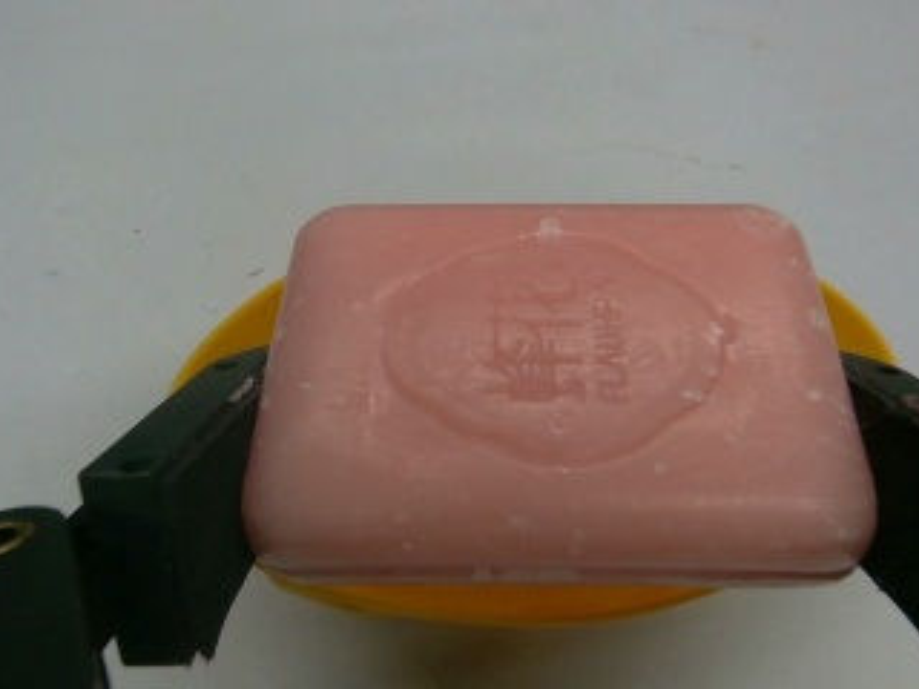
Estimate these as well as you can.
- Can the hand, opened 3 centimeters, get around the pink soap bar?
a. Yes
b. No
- b
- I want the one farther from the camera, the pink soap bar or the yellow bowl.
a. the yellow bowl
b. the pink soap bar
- a
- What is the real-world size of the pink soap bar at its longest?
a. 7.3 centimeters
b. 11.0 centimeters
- a
